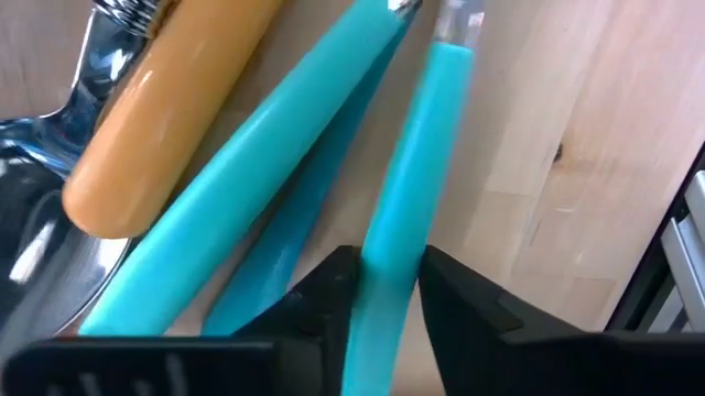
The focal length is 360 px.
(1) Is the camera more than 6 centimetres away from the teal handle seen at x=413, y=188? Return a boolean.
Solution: True
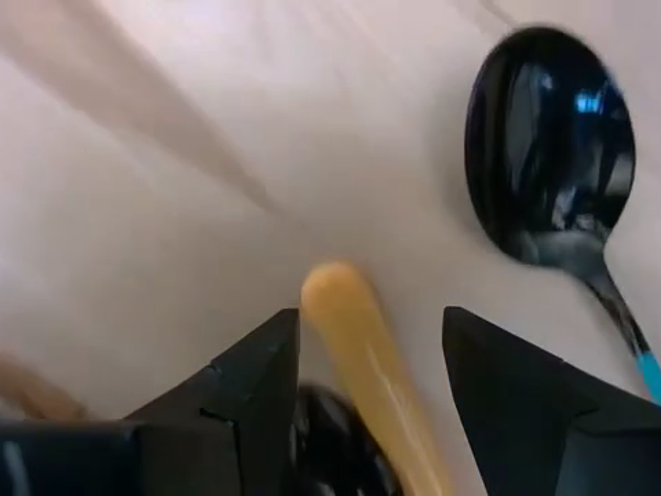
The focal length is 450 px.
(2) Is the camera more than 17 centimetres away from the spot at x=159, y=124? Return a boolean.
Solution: False
